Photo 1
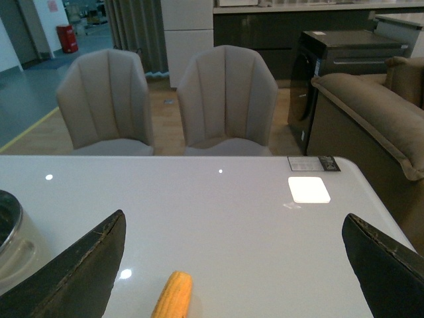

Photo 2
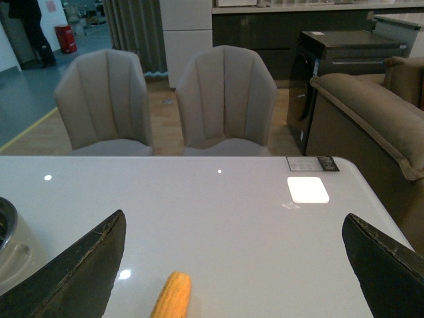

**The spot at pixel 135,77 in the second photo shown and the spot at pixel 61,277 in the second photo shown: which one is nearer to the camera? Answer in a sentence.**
Pretty sure it's the spot at pixel 61,277 in the second photo shown.

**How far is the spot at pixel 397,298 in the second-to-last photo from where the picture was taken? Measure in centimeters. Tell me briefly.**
7.5 cm from the camera.

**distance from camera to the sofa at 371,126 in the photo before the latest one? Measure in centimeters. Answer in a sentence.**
Its depth is about 115.1 cm.

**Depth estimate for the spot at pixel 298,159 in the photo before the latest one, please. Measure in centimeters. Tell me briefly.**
Approximately 79.7 cm.

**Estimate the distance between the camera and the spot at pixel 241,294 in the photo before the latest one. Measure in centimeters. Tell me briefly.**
44.0 cm.

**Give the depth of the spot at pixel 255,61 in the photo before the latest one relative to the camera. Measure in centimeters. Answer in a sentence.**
I'd say 115.1 cm.

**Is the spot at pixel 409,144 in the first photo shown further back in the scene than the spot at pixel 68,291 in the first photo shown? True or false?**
True

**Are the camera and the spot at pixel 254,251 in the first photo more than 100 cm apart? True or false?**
False

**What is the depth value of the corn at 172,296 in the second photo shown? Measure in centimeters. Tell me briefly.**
Approximately 37.9 cm.

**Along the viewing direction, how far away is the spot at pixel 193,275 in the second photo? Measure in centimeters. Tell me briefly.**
46.6 cm or so.

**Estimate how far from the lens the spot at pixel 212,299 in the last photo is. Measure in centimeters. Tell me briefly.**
Roughly 42.6 cm.

